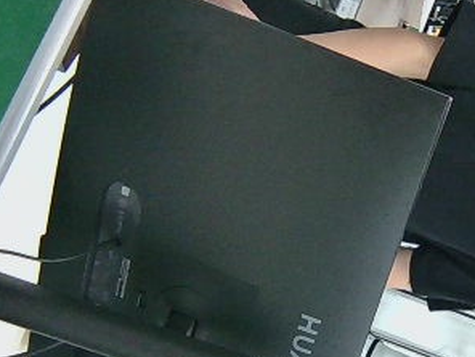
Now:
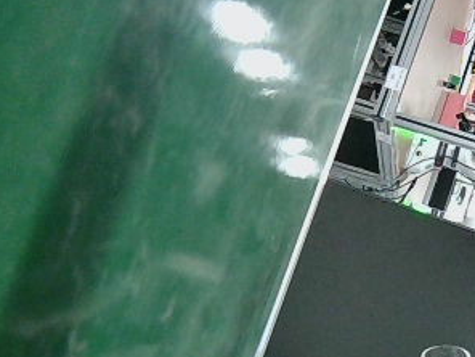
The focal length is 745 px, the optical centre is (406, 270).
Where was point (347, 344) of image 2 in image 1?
[238, 176]
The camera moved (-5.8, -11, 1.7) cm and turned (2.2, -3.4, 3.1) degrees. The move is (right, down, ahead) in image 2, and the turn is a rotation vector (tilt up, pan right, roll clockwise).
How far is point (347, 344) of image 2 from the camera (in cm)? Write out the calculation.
Same point in image 1: (238, 176)
Lens distortion: small
With the camera's turn undone = (238, 176) rotated by (-2.2, 3.4, -3.1) degrees = (280, 214)
Parallax in y = 214 − 344 = -130 px
Pixels from centre = 214 − 270 = -56 px
Depth = (focal length × move down − pixels from centre × move ahead) ÷ parallax = (745 × (-11) − (-56) × 1.7) ÷ (-130) = (-8195 − (-95.2)) ÷ (-130) = -8099.8 ÷ (-130) = 62.3 cm
